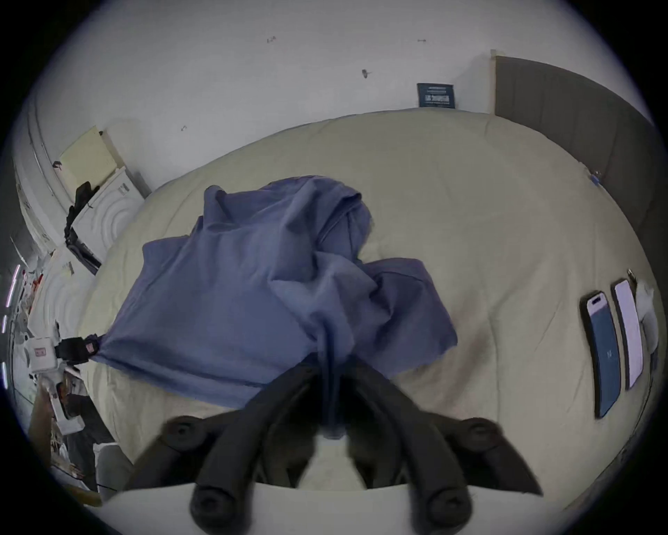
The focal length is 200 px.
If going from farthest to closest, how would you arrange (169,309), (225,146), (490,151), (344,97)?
(225,146)
(344,97)
(490,151)
(169,309)

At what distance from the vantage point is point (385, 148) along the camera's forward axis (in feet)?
1.133

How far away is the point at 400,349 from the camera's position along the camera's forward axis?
131mm

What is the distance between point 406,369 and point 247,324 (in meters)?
0.142

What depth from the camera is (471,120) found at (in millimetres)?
423

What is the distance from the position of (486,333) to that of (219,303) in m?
0.257

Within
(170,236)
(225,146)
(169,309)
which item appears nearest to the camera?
(169,309)

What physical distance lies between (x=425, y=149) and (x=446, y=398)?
39.8 centimetres

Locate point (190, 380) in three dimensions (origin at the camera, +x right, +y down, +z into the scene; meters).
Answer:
(-0.147, 0.115, 0.145)

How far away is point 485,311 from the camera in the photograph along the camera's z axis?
13.5 centimetres

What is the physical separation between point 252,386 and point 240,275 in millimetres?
115

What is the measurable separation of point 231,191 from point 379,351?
441mm

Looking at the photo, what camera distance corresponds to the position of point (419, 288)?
0.150 meters

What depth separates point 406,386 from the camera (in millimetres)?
122

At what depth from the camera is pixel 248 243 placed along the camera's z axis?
215 mm

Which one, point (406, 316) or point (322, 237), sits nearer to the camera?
point (406, 316)

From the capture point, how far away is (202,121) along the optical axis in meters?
0.686

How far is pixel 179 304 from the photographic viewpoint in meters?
0.196

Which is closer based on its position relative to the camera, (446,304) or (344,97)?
(446,304)

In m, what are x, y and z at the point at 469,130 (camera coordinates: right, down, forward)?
(0.358, -0.363, 0.359)

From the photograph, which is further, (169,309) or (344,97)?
(344,97)

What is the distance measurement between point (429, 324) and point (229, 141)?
1.137 metres

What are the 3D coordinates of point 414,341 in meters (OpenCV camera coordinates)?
(0.059, 0.054, 0.132)
